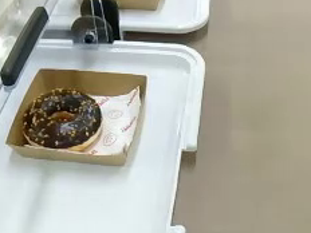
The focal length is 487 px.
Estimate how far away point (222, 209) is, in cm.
49.3
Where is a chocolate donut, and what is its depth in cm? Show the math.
Pixel: (61, 119)
Opposite edges: (23, 117), (101, 120)
Span in the image = √((101 - 23)² + (120 - 117)²) = 78 px
True span ≈ 9.2 cm
Depth = focal length × true span / span in the image = 487 × 9.2 / 78 = 57.4 cm
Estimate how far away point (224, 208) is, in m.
0.49
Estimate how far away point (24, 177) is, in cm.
54.1
